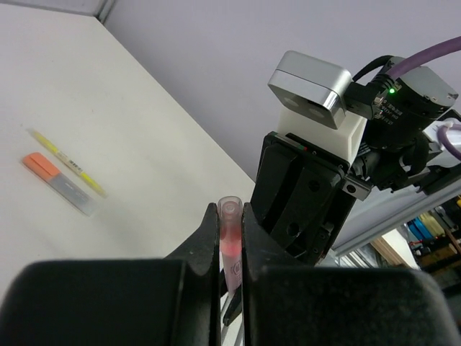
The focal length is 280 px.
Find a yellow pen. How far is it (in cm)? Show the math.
Pixel: (37, 135)
Edges: (32, 130), (106, 195)
Size in the image = sqrt((106 - 32)^2 + (195 - 130)^2) = 98 px
Real size: about 14.8 cm
Distance from the camera = focal length * real size / size in the image = 280 * 14.8 / 98 = 42.3 cm
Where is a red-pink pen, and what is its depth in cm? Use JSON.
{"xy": [229, 205], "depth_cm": 13.4}
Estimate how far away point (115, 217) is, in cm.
43.6
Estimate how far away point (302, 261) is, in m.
0.076
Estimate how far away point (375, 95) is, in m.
0.143
